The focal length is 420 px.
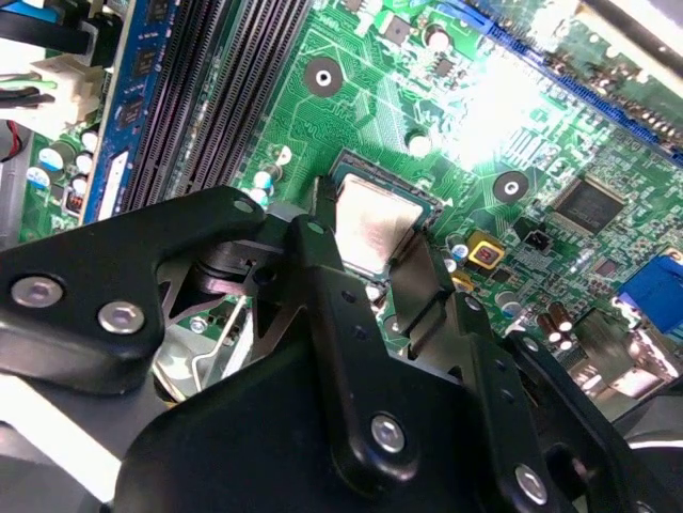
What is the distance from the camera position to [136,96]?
11.9 cm

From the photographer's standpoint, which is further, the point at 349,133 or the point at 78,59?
the point at 349,133

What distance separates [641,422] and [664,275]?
0.188ft

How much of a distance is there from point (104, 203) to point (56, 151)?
2.8 centimetres

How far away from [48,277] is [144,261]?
15 mm

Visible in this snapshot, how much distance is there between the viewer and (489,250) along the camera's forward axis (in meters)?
0.156

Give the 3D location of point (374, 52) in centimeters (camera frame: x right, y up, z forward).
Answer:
(1.0, 6.1, 12.8)

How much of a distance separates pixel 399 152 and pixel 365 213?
24 mm

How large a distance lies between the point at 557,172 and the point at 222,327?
14.9 cm

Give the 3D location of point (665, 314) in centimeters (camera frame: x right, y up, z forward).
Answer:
(11.7, -2.2, 15.0)

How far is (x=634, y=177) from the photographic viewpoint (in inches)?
5.74

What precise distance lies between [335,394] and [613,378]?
5.34 inches

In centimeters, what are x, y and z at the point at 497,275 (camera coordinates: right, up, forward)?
(6.3, -0.8, 16.9)

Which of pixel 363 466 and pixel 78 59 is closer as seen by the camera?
pixel 363 466

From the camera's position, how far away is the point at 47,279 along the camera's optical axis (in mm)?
64

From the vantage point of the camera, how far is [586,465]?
0.093 meters

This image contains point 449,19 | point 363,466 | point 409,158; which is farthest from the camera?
point 409,158

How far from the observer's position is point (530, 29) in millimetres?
91

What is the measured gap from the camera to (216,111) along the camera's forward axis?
0.137m

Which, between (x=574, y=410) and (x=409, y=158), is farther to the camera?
(x=409, y=158)

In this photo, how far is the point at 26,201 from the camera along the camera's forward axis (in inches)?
6.29

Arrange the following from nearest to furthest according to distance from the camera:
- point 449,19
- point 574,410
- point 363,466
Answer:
1. point 363,466
2. point 574,410
3. point 449,19

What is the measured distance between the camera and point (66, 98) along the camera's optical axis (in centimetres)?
11.8
